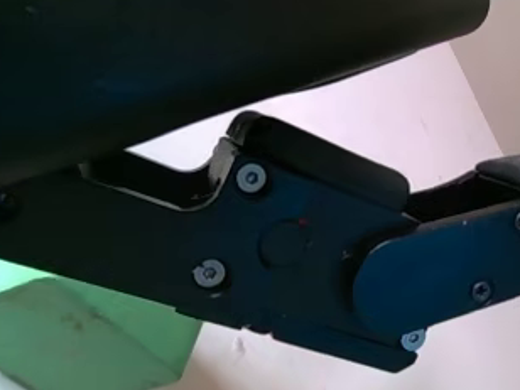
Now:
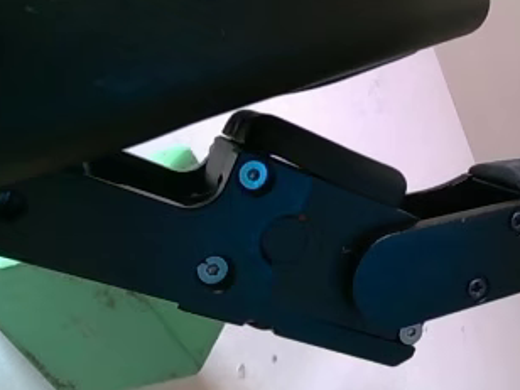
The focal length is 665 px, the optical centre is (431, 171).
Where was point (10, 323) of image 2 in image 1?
out of view
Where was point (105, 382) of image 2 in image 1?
out of view
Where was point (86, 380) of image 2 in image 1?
out of view
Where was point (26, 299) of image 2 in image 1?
out of view
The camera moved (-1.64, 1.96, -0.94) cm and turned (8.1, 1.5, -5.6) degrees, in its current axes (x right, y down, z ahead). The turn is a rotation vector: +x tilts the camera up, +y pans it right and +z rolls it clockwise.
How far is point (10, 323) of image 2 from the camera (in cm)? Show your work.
In image 1: out of view, so can't triangulate
Depth by eye ≈ 17.1 cm
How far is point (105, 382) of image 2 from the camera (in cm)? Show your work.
In image 1: out of view, so can't triangulate
Depth by eye ≈ 18.1 cm
